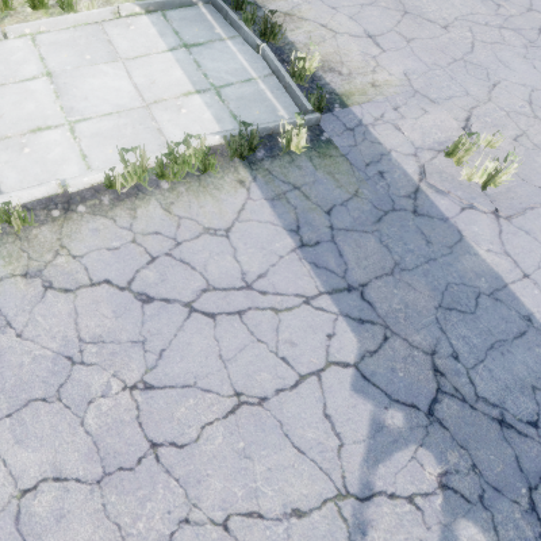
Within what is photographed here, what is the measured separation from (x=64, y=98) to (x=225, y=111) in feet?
6.81

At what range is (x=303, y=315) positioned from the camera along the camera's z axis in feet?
14.2

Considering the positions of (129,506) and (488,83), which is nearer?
(129,506)

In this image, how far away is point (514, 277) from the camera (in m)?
5.00

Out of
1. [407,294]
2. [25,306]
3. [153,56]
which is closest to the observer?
[25,306]

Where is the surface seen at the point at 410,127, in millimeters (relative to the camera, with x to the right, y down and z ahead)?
(1816, -1894, 6021)

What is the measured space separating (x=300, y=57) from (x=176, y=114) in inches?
72.9

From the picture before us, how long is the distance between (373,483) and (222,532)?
1.28m

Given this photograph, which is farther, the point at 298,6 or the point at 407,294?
the point at 298,6

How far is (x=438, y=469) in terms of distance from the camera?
3.78 m

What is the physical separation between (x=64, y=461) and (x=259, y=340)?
1937 millimetres

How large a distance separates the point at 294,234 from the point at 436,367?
193 centimetres

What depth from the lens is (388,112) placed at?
619cm

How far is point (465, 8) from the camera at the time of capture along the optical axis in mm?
8007

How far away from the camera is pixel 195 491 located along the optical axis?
3.34 metres

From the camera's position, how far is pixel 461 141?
572cm

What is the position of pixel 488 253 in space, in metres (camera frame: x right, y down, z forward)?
(2.39, -0.18, 5.13)

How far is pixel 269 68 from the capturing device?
6.32 meters

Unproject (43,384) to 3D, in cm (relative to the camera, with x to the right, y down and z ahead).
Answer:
(-197, 99, 353)

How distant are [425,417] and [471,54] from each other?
598 centimetres

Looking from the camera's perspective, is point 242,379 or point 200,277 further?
point 200,277

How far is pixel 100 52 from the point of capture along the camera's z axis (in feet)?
19.6

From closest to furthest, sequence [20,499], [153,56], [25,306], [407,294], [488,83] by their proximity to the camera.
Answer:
[20,499] < [25,306] < [407,294] < [153,56] < [488,83]
